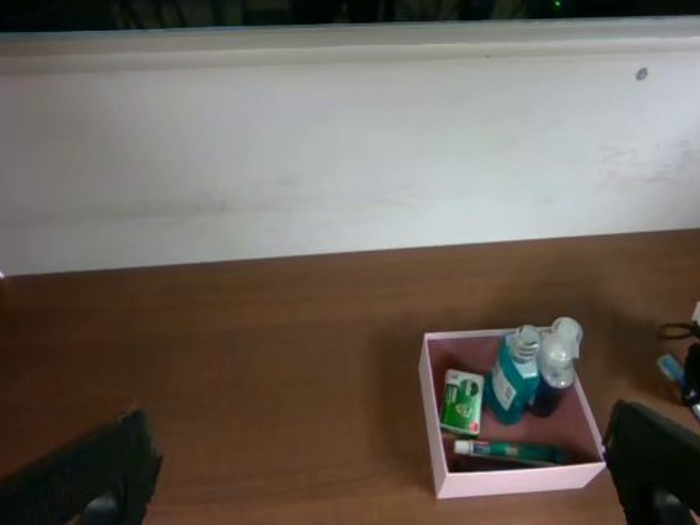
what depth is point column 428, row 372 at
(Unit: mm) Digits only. 614
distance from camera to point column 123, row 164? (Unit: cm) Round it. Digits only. 74
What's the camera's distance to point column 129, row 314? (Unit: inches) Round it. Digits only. 32
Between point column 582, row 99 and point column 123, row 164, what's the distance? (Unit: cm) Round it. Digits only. 70
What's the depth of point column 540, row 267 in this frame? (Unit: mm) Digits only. 843
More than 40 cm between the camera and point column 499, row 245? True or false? True.
